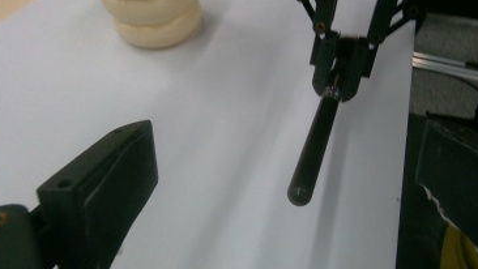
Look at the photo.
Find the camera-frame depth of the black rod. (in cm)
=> ~15.0 centimetres.
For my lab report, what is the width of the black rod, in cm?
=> ~1.1 centimetres.
